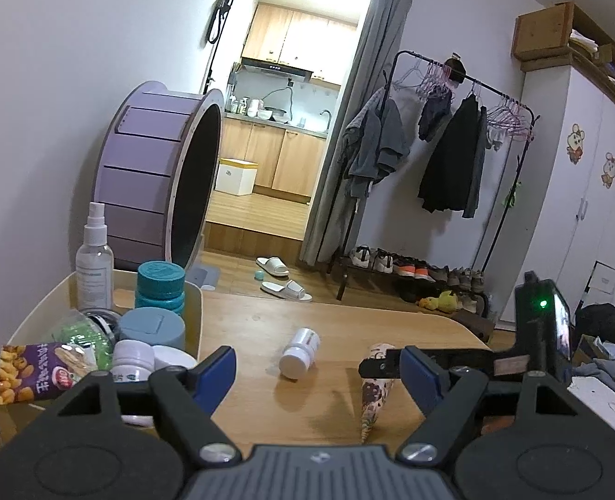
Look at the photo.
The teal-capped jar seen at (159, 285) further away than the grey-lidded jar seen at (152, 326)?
yes
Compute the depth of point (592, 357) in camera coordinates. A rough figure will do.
about 37in
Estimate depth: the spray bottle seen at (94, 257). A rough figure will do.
about 10in
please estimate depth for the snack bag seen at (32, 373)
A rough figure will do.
about 5in
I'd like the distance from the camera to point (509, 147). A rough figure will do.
about 80in
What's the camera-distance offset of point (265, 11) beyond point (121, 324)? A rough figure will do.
about 118in
